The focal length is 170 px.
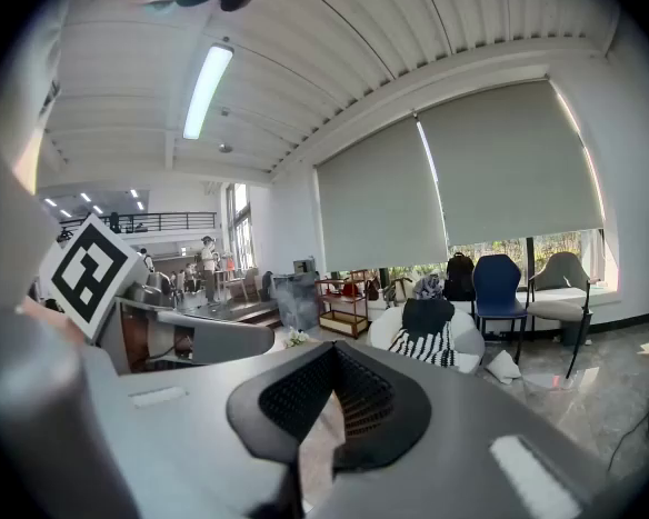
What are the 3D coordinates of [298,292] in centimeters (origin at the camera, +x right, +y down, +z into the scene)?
(-35.8, 45.5, 226.0)

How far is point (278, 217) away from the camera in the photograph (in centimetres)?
326.4

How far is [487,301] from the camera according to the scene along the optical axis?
1.04m

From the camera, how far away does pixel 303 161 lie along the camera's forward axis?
8.497ft

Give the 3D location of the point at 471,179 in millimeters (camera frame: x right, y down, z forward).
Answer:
(1414, -778, 1187)

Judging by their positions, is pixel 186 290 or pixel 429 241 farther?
pixel 186 290

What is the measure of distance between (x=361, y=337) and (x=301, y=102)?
289.3 cm

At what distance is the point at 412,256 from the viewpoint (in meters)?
1.76

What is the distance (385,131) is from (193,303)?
203.88 inches

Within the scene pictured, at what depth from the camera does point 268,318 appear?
2.70 metres

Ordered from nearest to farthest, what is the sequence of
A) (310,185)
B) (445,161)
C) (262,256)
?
(445,161) < (310,185) < (262,256)

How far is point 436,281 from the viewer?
1.50m

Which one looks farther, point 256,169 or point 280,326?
point 256,169

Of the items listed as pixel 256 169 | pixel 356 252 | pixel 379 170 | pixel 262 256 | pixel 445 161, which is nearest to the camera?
pixel 445 161

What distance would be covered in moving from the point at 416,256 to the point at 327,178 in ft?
5.82

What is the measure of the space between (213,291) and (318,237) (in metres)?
2.81

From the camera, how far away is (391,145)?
5.635 ft

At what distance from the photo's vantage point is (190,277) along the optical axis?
4.02 meters

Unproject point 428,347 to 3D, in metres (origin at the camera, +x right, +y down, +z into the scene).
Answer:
(0.758, 0.655, 1.027)

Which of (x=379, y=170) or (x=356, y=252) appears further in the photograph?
(x=356, y=252)

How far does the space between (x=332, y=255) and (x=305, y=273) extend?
53.2 cm

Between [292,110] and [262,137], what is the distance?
66.0 cm

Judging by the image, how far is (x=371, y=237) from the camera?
209.7cm
